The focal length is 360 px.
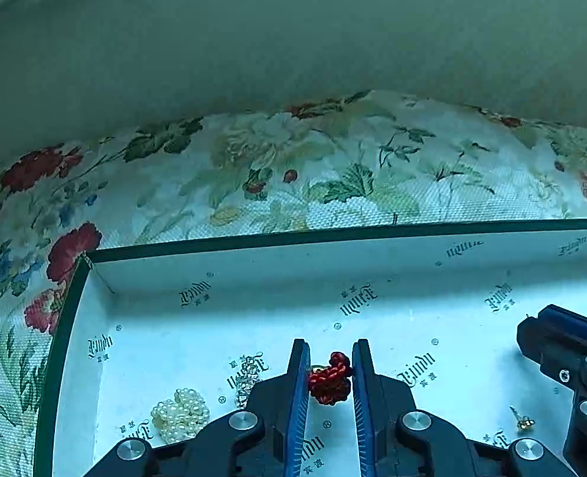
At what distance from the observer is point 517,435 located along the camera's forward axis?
11.5 cm

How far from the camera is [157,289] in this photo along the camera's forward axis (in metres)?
0.166

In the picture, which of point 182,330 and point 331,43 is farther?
point 331,43

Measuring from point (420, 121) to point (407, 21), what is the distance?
0.125m

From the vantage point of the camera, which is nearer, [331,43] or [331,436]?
[331,436]

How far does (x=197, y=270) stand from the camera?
15.9 centimetres

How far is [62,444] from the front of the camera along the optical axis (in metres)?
0.107

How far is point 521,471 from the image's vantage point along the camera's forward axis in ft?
0.161

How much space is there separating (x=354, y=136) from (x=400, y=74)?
0.486ft

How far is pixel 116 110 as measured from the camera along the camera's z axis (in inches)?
13.23

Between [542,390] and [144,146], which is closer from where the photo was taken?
[542,390]

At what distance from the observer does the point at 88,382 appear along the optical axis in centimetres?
13.7

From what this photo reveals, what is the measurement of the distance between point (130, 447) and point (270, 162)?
20.6 cm

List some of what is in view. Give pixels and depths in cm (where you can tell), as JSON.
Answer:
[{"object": "white printed tray", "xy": [450, 259], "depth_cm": 15.9}, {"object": "floral cloth", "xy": [273, 165], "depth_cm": 24.2}, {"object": "small gold earring", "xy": [521, 420], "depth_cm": 11.9}, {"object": "silvery chain", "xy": [246, 374]}, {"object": "red knotted cord ornament", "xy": [330, 380]}]

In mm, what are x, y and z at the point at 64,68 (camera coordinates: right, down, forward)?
(-241, -177, 293)

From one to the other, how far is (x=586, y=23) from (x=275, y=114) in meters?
0.378

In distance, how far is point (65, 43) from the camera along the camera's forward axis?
27.4 centimetres

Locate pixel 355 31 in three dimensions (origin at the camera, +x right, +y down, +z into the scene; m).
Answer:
(0.054, -0.199, 0.305)
